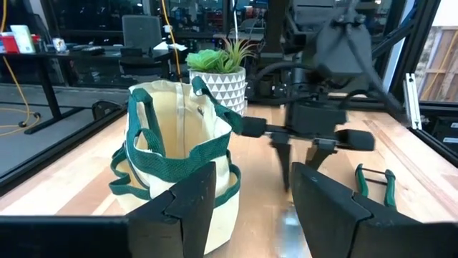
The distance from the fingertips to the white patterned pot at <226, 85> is forty-two centimetres.
